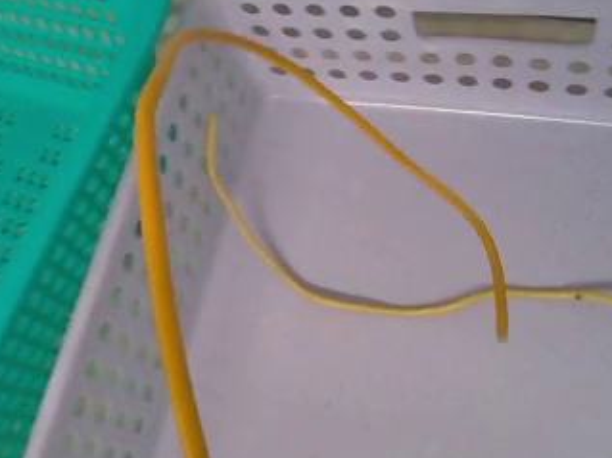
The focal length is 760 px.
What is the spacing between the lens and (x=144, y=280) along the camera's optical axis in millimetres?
309

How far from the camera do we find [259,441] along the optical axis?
1.054 ft

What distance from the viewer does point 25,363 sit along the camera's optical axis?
27.9cm

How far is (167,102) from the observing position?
0.307 metres

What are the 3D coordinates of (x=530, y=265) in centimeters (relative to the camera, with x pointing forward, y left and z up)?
(32.2, -9.2, -1.5)

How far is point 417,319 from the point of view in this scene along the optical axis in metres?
0.325

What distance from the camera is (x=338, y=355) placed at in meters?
0.327

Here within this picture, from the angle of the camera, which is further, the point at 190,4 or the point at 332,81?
the point at 332,81

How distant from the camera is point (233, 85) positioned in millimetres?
357

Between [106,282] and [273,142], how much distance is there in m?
0.127

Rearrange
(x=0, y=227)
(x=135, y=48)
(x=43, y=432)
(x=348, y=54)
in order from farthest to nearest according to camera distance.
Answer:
(x=0, y=227), (x=348, y=54), (x=135, y=48), (x=43, y=432)

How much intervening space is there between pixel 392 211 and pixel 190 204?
9.1 cm

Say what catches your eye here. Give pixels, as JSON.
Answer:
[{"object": "single thin orange-yellow cable", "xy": [165, 296]}]

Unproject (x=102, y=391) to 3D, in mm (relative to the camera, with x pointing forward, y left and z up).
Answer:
(289, 80, -64)

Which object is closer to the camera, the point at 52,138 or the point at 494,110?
the point at 494,110

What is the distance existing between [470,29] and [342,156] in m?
0.086

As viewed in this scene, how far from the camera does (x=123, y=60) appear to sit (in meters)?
0.287
